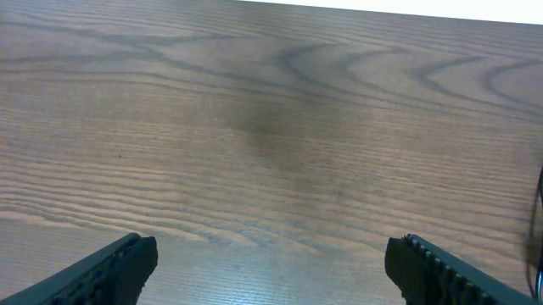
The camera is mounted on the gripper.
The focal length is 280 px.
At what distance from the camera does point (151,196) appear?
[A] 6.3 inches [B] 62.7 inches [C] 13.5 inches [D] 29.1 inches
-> C
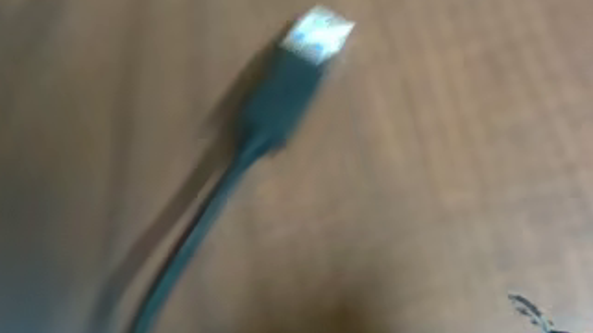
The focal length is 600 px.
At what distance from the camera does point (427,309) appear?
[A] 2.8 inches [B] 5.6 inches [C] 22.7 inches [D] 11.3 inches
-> B
